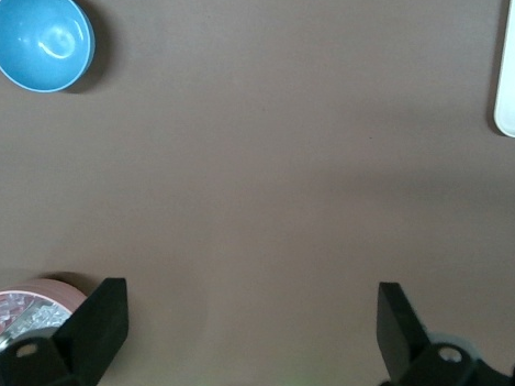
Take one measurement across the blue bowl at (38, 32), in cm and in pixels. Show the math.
Real span ≈ 13.3 cm
Edges: (4, 73), (73, 3)
Span in the image = sqrt((73 - 4)^2 + (73 - 3)^2) = 98 px
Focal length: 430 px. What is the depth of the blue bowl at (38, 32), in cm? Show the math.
Distance = focal length * real span / span in the image = 430 * 13.3 / 98 = 58.4 cm
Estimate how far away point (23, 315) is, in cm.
62.0
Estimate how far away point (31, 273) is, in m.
0.658
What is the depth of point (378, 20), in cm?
57.7
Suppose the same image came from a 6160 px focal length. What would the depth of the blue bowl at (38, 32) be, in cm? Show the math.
Distance = focal length * real span / span in the image = 6160 * 13.3 / 98 = 836.0 cm
